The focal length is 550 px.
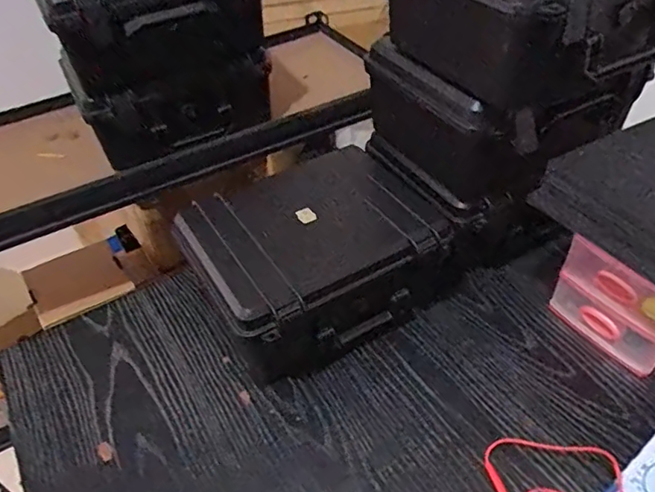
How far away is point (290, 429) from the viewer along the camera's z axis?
573 mm

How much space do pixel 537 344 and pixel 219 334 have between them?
37.6 cm

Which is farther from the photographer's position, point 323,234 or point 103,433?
point 323,234

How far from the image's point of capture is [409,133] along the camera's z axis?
0.671 m

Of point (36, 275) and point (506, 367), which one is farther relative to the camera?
point (36, 275)

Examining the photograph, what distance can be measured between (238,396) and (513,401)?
0.300 metres

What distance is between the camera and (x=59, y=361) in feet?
2.173

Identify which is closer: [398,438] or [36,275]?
[398,438]

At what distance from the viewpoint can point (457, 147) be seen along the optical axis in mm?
614

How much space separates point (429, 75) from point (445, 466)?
16.28 inches

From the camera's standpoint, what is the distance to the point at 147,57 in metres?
0.714

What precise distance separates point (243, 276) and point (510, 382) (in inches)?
14.01

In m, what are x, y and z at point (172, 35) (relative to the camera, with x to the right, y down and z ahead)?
(-0.197, -0.268, 0.704)

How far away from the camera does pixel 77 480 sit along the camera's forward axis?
554 millimetres

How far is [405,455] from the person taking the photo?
1.798 ft

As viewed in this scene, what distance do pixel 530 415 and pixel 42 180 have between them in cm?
88.5

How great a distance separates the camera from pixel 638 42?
546mm

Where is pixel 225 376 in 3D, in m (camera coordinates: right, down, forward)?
(-0.118, 0.152, 0.632)

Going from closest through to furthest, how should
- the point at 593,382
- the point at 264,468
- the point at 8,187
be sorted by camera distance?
the point at 264,468 < the point at 593,382 < the point at 8,187

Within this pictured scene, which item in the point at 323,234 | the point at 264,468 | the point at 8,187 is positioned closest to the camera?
the point at 264,468

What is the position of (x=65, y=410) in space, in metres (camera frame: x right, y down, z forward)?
(-0.296, 0.186, 0.615)

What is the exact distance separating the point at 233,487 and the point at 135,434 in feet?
0.434

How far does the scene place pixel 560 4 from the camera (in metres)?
0.466
